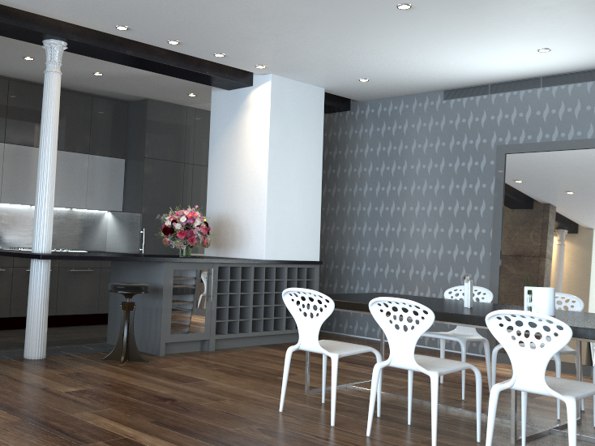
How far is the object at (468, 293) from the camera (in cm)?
498.1
